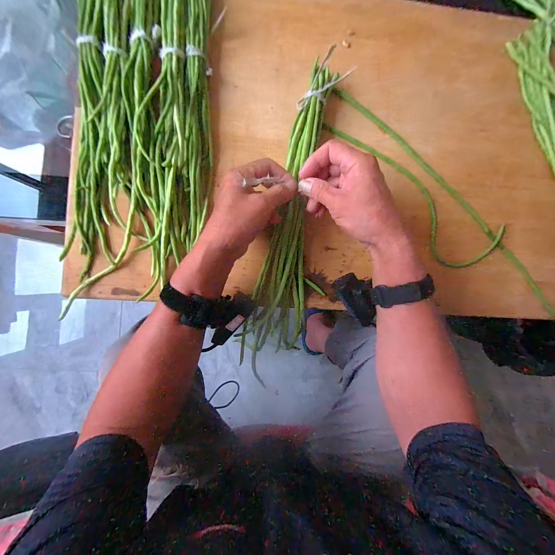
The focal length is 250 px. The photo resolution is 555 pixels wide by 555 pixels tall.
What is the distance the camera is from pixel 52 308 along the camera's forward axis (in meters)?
0.784

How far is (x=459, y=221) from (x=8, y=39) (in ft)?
2.224

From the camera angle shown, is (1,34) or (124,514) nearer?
(124,514)

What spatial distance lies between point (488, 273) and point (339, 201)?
0.312 metres

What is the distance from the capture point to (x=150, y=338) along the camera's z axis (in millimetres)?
276

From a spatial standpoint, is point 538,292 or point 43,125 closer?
point 538,292

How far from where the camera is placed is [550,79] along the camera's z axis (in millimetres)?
399

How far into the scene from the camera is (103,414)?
0.257 m

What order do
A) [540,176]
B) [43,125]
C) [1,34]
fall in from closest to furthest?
[1,34]
[540,176]
[43,125]

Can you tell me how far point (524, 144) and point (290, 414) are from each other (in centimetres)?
86.1

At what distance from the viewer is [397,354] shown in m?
0.300

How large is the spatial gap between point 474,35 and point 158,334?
2.145 ft

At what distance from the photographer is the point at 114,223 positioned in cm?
36.5

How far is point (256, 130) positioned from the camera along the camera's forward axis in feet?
1.257

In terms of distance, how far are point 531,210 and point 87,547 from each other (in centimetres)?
69.4

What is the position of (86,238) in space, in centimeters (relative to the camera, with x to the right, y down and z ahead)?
(-27.0, -5.4, 35.7)

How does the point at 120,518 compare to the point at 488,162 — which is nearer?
the point at 120,518

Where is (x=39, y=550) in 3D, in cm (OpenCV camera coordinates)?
(-16.7, 19.2, 17.8)

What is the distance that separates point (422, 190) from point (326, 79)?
8.54 inches

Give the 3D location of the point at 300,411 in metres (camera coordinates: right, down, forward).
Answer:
(0.074, 0.436, 0.822)

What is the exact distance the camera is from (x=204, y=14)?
1.191 feet

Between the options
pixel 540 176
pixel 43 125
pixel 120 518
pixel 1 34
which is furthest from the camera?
pixel 43 125

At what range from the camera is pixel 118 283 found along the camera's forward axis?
1.215ft
